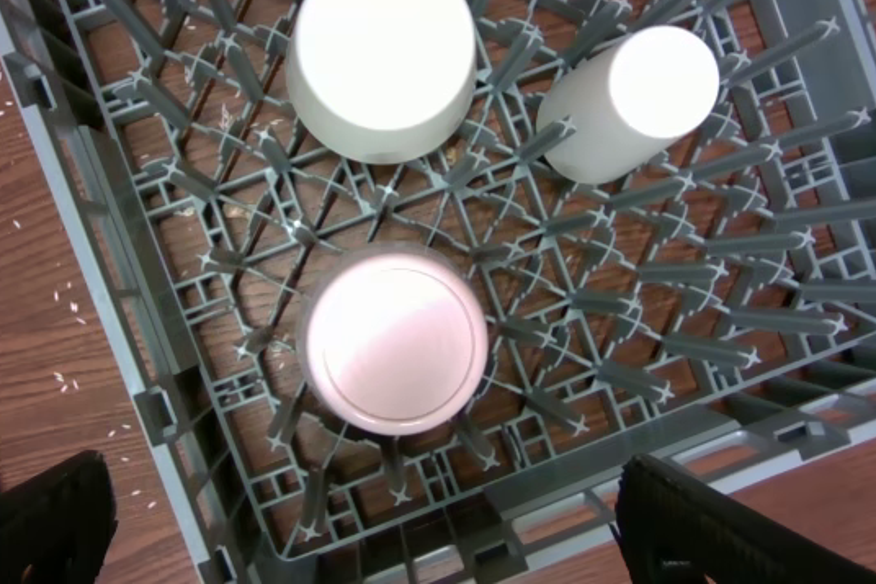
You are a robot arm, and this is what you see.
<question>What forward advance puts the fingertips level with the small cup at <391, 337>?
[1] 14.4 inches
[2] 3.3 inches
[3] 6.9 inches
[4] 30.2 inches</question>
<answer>[3]</answer>
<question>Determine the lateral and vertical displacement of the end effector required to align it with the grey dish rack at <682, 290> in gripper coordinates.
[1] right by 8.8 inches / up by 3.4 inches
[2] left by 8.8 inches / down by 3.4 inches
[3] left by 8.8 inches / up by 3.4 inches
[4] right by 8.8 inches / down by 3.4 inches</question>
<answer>[4]</answer>
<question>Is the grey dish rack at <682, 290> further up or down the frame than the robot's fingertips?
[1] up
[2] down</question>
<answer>[1]</answer>
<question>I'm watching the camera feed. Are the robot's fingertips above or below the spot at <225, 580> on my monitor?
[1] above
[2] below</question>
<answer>[1]</answer>
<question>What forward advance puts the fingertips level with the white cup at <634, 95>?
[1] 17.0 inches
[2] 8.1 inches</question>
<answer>[2]</answer>
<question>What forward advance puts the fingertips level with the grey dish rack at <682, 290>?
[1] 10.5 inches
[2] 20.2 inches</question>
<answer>[1]</answer>
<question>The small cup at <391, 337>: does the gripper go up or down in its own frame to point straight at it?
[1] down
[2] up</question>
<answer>[1]</answer>
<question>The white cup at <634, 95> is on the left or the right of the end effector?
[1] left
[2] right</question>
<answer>[2]</answer>
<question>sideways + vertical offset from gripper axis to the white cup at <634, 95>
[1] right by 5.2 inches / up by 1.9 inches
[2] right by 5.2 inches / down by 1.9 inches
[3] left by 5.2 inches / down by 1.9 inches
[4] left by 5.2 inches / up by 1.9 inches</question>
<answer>[1]</answer>
